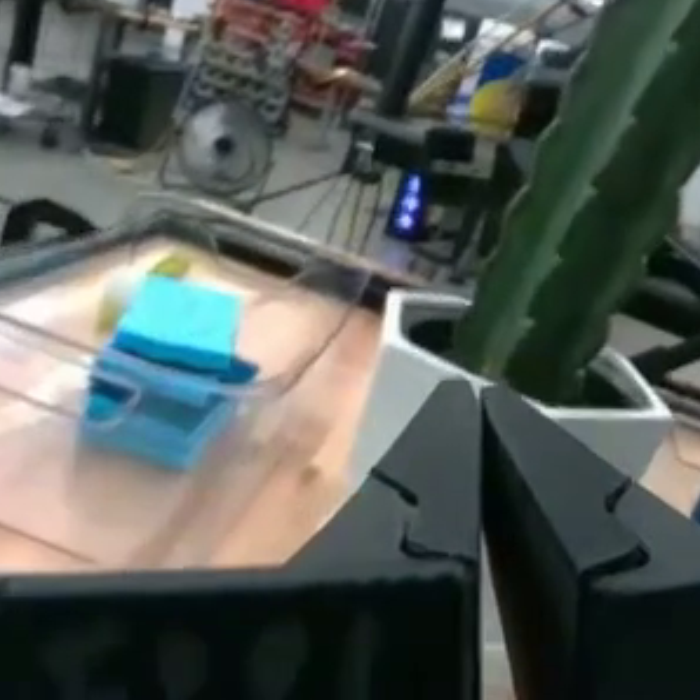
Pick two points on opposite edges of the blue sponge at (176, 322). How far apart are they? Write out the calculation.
True size ≈ 6.5 cm
Opposite edges: (125, 310), (237, 338)
Size in the image = sqrt((237 - 125)^2 + (338 - 310)^2) = 115 px
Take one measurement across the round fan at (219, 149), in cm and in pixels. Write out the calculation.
True size ≈ 40.1 cm
Opposite edges: (175, 149), (271, 149)
Size in the image = 271 - 175 = 96 px
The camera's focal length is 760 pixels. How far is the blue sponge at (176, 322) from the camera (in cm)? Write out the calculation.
Depth = focal length * true size / size in the image = 760 * 6.5 / 115 = 43.0 cm
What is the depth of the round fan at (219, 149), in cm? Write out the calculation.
Depth = focal length * true size / size in the image = 760 * 40.1 / 96 = 317.5 cm
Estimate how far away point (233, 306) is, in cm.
48.8
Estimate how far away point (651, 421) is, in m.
0.32
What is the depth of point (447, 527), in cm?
6.5
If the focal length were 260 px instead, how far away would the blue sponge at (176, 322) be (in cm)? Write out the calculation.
Depth = focal length * true size / size in the image = 260 * 6.5 / 115 = 14.7 cm
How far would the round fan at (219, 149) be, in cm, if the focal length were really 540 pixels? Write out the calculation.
Depth = focal length * true size / size in the image = 540 * 40.1 / 96 = 225.6 cm
